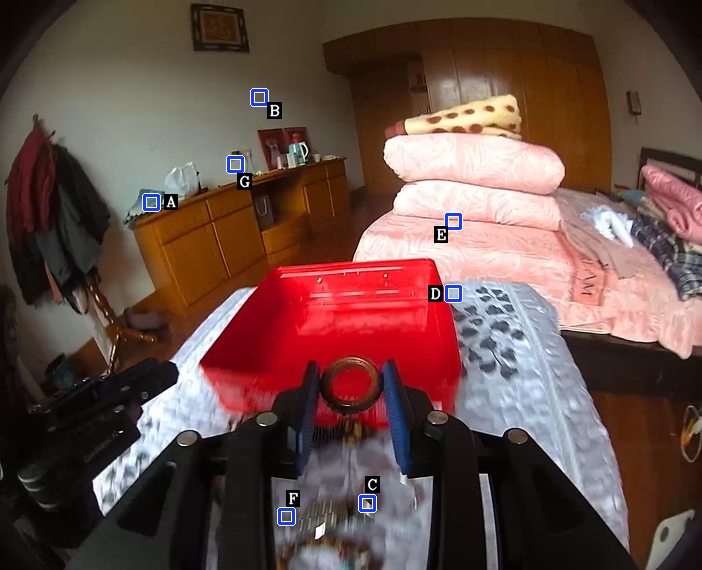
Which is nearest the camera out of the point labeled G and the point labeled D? the point labeled D
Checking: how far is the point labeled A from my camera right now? 1.301m
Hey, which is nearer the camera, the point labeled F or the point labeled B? the point labeled F
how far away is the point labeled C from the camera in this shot 0.167m
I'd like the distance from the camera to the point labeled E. 0.877m
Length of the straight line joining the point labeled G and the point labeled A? 0.971m
